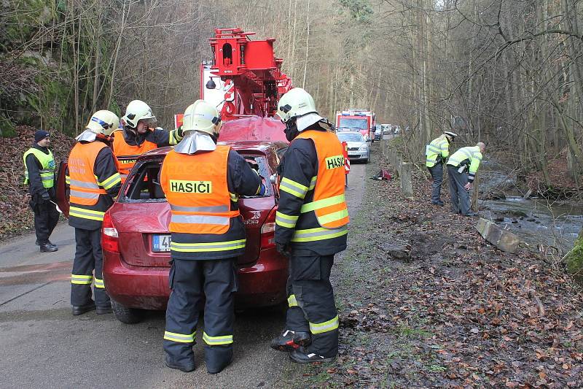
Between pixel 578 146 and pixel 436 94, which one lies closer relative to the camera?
pixel 578 146

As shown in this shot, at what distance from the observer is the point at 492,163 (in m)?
17.9

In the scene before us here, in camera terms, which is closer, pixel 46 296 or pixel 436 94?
pixel 46 296

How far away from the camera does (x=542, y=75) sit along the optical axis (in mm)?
12133

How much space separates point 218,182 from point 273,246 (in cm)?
82

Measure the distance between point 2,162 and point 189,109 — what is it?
11305 millimetres

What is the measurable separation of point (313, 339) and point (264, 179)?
1.47 meters

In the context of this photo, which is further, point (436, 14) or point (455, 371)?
point (436, 14)

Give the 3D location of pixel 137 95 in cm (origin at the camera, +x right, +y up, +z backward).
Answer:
(-664, 427, -2258)

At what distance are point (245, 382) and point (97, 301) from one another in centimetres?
227

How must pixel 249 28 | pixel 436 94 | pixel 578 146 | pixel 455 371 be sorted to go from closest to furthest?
pixel 455 371
pixel 578 146
pixel 436 94
pixel 249 28

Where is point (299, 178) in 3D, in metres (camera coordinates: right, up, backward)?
(0.06, 0.12, -3.80)

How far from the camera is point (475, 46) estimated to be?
11.8 metres

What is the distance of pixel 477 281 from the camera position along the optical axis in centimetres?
592

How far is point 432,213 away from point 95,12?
1237 centimetres

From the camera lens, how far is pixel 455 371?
146 inches

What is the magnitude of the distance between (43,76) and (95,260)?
485 inches

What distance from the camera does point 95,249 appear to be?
17.1 feet

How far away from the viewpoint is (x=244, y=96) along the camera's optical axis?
1267 cm

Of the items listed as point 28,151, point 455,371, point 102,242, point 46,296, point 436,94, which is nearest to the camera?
point 455,371

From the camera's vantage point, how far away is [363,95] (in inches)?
2024

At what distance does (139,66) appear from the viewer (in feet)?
69.1

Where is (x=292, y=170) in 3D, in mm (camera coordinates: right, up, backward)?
(8, 175, -3820)
